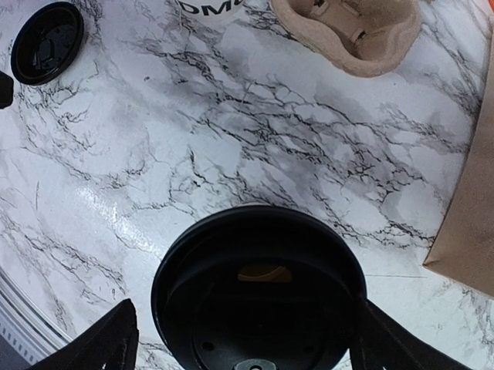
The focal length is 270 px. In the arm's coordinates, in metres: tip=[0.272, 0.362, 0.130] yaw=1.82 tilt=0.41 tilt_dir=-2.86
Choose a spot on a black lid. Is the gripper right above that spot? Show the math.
Black lid: at (47, 44)
Where the gripper would land: (243, 317)
Gap right in the image ≈ -0.196 m
Gap up in the image ≈ 0.191 m
Image right, in the arm's axes = (cos(yaw), sin(yaw)) = (cos(1.82), sin(1.82)) = (-0.247, 0.969)
Image up, in the arm's axes = (-sin(yaw), cos(yaw)) = (-0.969, -0.247)
Move = gap right × image right + gap up × image up = -0.196 × (-0.247, 0.969) + 0.191 × (-0.969, -0.247) = (-0.137, -0.237) m
Target = tip + move = (0.272, 0.362) + (-0.137, -0.237) = (0.135, 0.125) m
Length of the move = √((-0.137)² + (-0.237)²) = 0.274 m
Lined up (within 0.02 m)? 0.274 ≥ 0.02, so no
